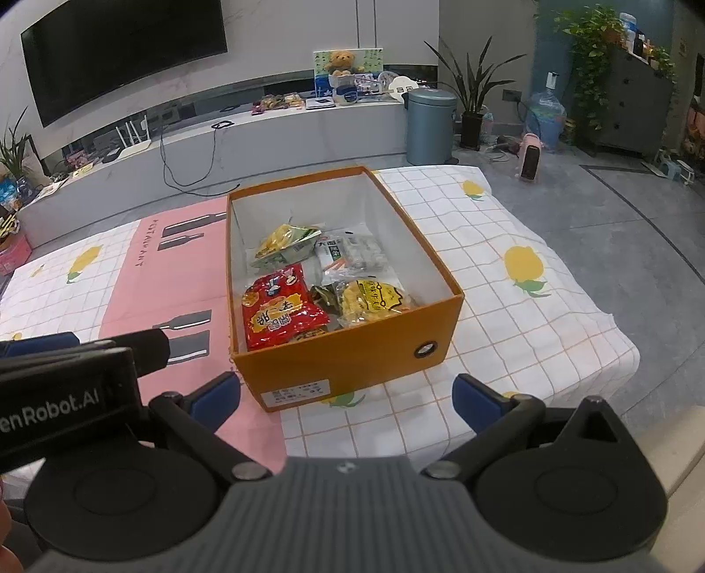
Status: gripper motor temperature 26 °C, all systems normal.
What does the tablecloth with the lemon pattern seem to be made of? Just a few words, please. Fabric or soft plastic
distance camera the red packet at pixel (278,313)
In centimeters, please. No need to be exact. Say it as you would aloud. Thirty-five centimetres
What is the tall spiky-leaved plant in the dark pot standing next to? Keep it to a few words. A blue-grey trash bin
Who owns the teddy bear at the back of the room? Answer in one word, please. Unknown
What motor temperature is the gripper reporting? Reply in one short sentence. The gripper motor temperature is 26 °C.
